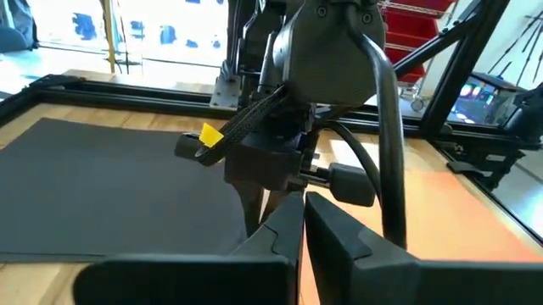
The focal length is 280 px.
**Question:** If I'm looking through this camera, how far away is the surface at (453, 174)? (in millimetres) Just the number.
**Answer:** 475

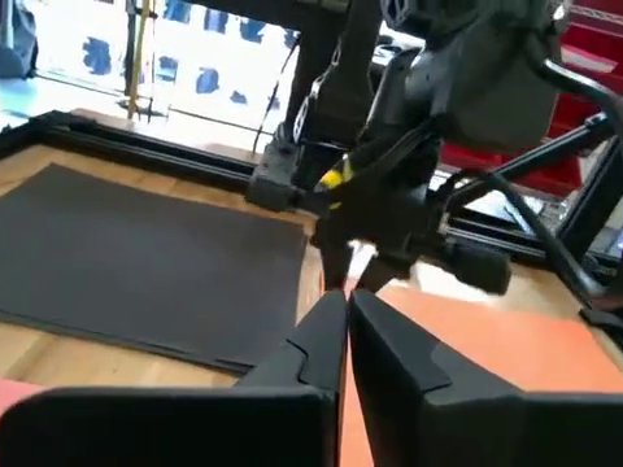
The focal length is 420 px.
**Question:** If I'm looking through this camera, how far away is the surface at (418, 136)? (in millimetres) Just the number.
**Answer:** 230

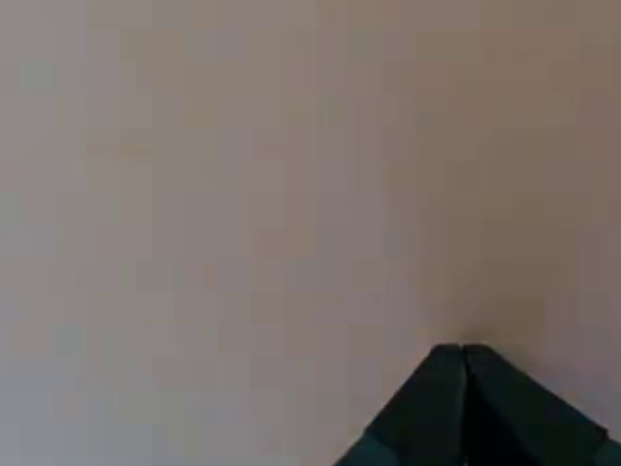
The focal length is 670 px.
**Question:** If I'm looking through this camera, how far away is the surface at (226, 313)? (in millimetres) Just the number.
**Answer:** 115

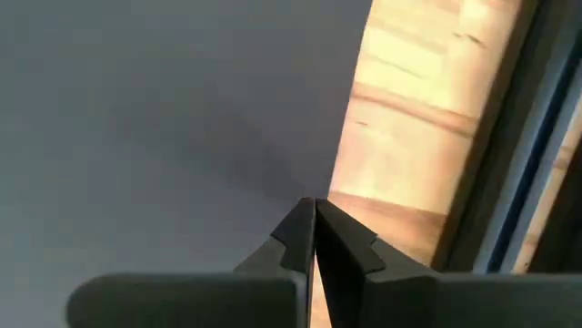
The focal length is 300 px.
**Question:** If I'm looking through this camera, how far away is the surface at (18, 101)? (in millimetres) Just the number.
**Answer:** 101

